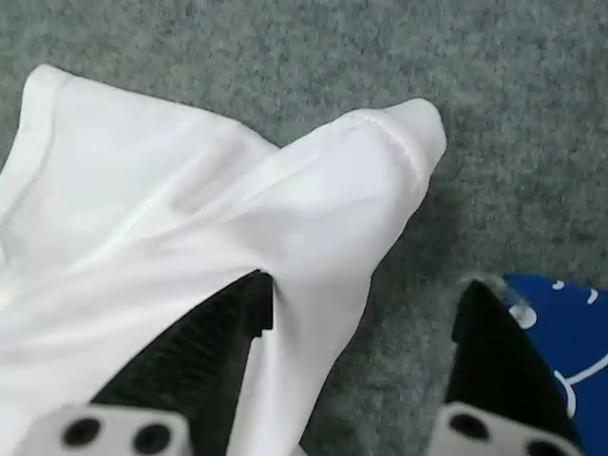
- distance pixel (294, 55) to pixel (148, 289) (mm): 131
- pixel (182, 367) observed depth (mm): 93
- pixel (604, 309) camera depth (mm): 184
- nearer of pixel (388, 149) and pixel (73, 163): pixel (388, 149)
- depth to pixel (148, 289) (mm): 190
- pixel (604, 309) to pixel (389, 45) dist (mm): 153
- camera-to-pixel (389, 45) distance (mm): 211
- depth reading for pixel (294, 55) (mm): 213
